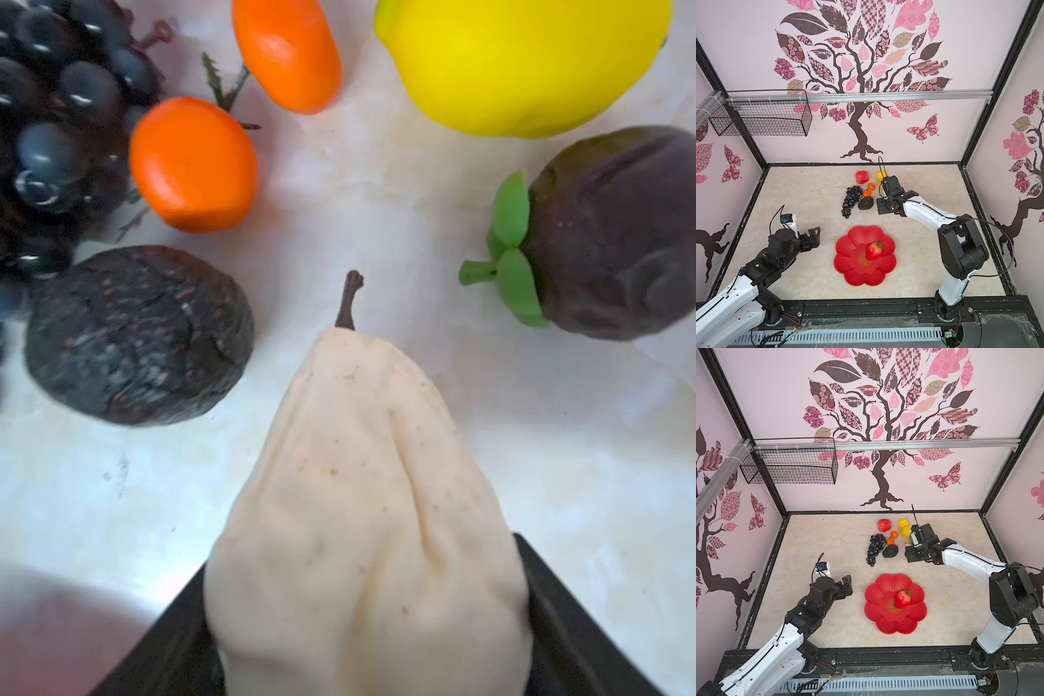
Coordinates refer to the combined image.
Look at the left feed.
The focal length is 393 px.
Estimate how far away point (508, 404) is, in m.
0.15
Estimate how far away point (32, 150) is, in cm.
12.1
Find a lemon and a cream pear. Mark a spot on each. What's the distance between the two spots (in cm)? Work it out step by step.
Lemon: at (519, 55), depth ≈ 11.1 cm
Cream pear: at (360, 455), depth ≈ 7.4 cm
Gap across the image ≈ 10.4 cm
Depth gap = 11.1 - 7.4 = 3.7 cm
Total distance = √(gap across the image² + depth gap²) = √(10.4² + 3.7²) = 11.0 cm
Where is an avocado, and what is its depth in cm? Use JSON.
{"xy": [140, 334], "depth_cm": 10.9}
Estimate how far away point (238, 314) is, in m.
0.12
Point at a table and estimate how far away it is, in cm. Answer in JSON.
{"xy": [616, 546], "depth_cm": 15.0}
